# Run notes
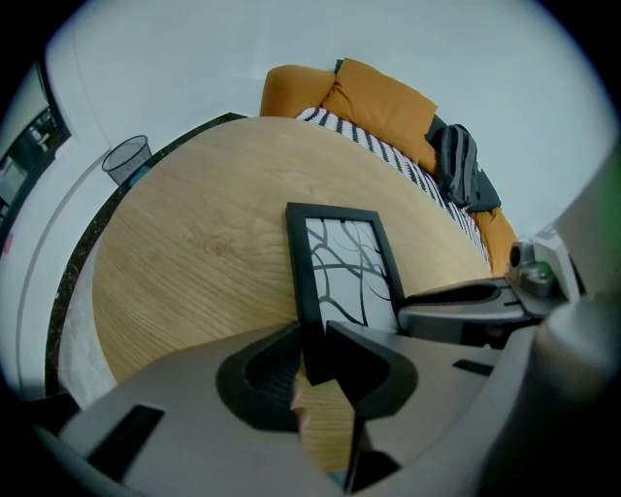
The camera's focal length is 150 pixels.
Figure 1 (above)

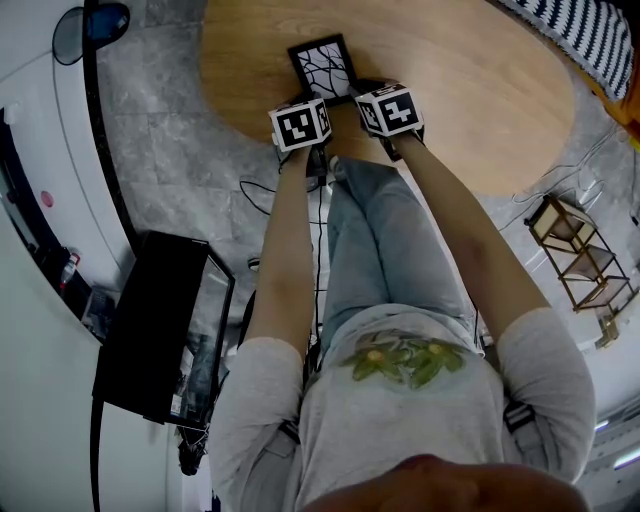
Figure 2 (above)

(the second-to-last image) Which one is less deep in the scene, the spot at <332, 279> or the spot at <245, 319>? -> spot at <245, 319>
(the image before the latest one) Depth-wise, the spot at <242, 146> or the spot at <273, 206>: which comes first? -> spot at <273, 206>
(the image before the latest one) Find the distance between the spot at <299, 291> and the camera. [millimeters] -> 113
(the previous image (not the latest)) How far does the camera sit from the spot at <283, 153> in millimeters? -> 173
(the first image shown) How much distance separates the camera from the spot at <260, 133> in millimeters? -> 178
